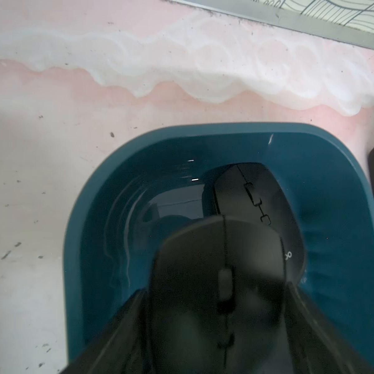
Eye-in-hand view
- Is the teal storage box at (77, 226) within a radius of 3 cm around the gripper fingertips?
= no
